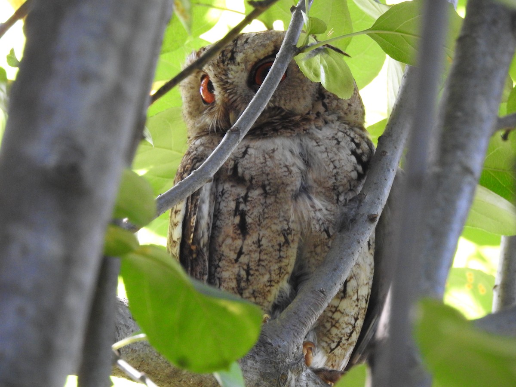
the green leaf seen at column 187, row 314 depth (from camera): 41 centimeters
